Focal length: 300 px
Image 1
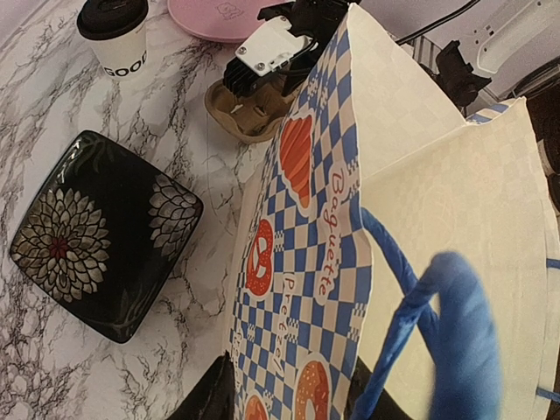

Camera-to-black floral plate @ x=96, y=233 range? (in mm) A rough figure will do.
295
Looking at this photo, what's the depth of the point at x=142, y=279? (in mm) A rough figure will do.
298
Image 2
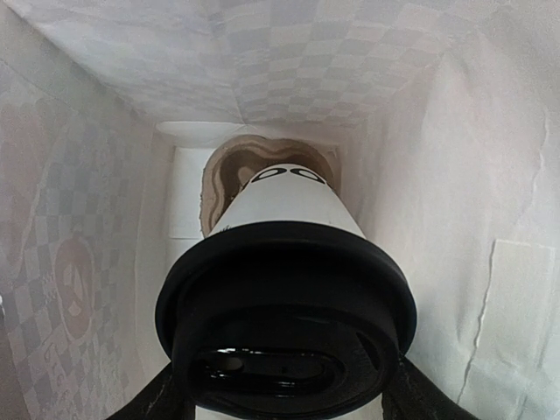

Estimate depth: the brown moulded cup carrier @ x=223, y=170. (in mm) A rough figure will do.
215
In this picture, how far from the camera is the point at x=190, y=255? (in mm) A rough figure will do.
73
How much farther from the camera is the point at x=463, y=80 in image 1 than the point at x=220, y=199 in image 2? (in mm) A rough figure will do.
133
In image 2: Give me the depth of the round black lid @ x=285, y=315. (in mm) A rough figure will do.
62
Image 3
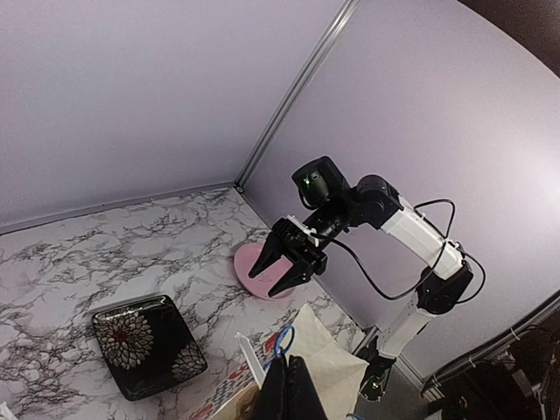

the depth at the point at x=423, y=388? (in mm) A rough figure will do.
803
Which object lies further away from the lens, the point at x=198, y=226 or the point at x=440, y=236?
point at x=198, y=226
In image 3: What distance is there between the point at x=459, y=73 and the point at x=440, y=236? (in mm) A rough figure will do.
480
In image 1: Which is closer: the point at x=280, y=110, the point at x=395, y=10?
point at x=280, y=110
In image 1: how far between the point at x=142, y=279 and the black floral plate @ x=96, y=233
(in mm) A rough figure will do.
79
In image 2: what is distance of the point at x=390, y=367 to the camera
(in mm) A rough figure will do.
70
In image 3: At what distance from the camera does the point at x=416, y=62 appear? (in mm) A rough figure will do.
690
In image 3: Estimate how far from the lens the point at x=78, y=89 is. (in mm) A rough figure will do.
445
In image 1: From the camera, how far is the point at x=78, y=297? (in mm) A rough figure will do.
271
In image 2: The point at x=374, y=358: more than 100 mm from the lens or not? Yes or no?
no
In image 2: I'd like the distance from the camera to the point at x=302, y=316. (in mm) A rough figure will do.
62
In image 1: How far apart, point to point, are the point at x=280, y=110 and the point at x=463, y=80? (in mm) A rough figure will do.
280
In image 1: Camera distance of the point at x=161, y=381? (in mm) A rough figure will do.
289
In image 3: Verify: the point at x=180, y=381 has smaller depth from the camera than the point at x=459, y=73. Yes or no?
yes
